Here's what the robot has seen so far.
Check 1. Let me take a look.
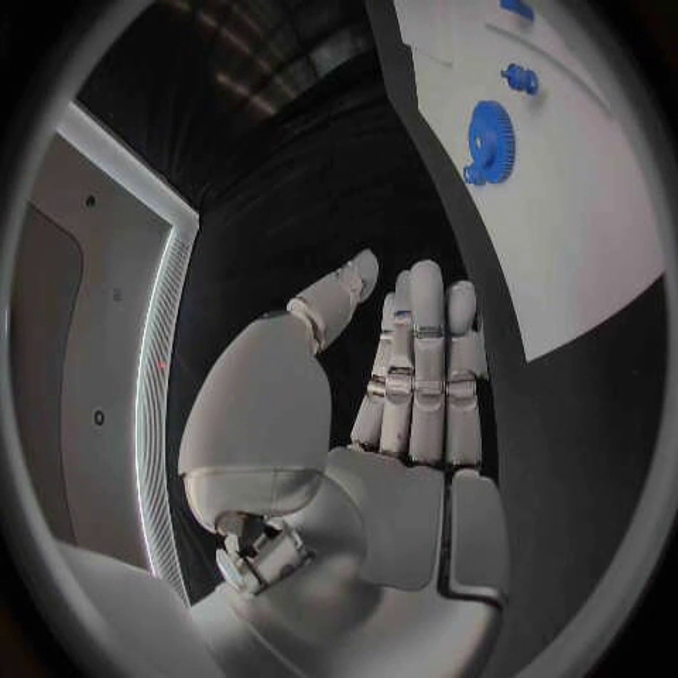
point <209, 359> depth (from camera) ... 108.4 centimetres
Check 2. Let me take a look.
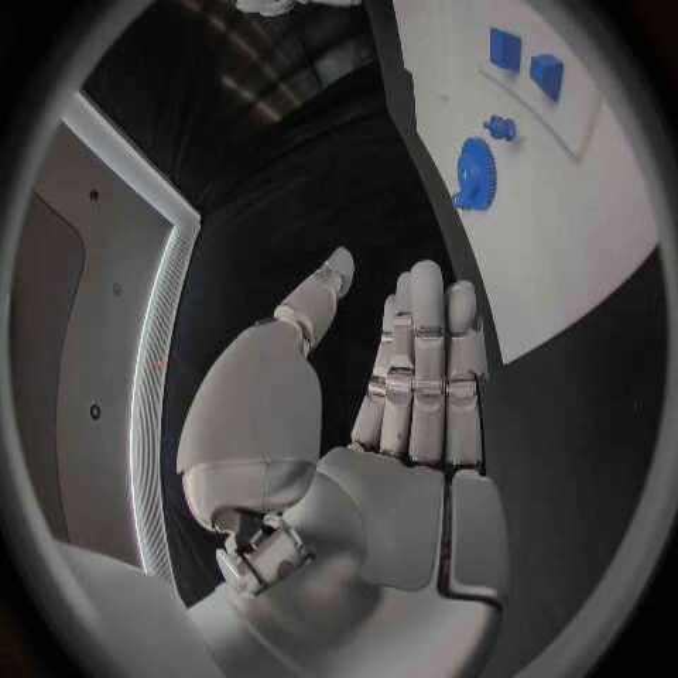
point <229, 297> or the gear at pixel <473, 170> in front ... The gear at pixel <473, 170>
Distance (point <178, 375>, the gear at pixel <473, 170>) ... 187.1 centimetres
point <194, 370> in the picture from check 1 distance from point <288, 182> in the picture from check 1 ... 124.2 centimetres
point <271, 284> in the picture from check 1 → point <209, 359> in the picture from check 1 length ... 61.9 centimetres
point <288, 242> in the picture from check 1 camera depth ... 95.2 centimetres
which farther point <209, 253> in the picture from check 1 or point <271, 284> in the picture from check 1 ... Point <209, 253> in the picture from check 1
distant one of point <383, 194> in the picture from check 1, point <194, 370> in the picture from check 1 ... Point <194, 370> in the picture from check 1
